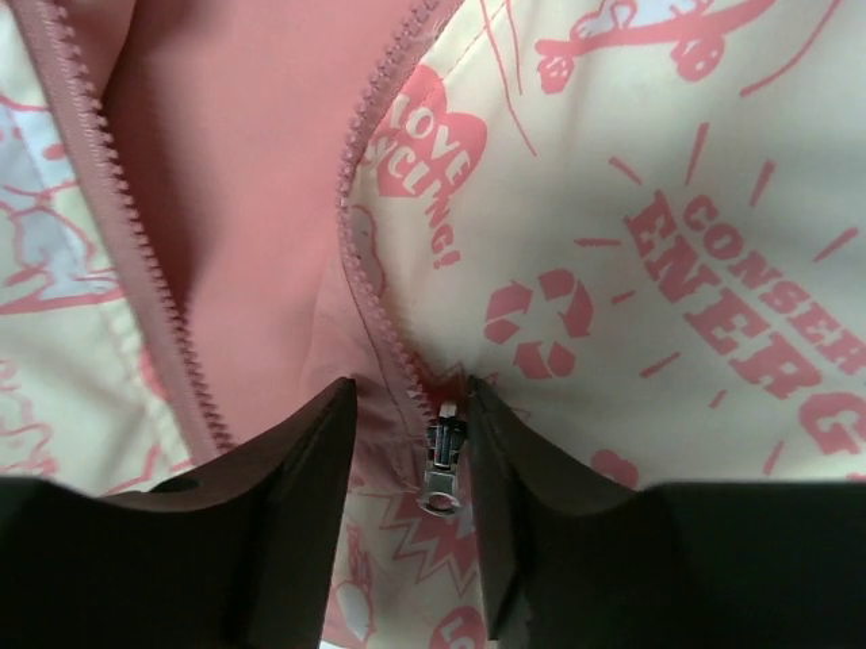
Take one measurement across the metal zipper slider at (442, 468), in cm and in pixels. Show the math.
Actual size: about 3.1 cm
Opposite edges: (439, 515), (448, 402)
Size in the image = sqrt((448 - 439)^2 + (515 - 402)^2) = 113 px
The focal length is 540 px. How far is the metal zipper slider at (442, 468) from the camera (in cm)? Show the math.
Depth = focal length * actual size / size in the image = 540 * 3.1 / 113 = 14.8 cm
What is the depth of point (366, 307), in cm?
13.5
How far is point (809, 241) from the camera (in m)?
0.094
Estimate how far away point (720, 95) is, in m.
0.097
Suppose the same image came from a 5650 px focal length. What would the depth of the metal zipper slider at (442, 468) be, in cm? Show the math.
Depth = focal length * actual size / size in the image = 5650 * 3.1 / 113 = 155.0 cm
